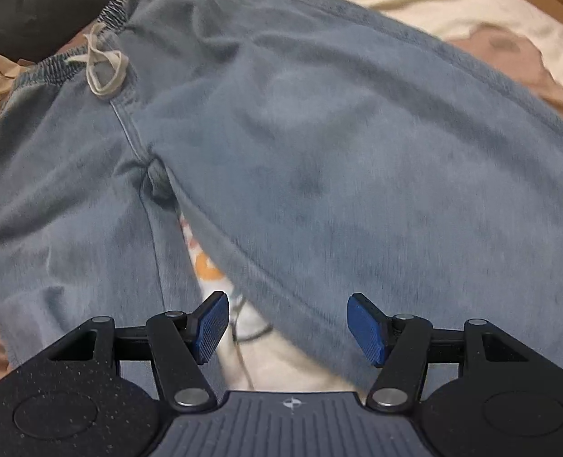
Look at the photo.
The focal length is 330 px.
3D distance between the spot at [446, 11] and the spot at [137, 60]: 345 mm
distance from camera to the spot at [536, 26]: 235 mm
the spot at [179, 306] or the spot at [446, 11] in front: The spot at [179, 306]
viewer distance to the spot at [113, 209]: 259 mm
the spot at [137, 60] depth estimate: 323 mm
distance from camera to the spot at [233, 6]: 312 mm
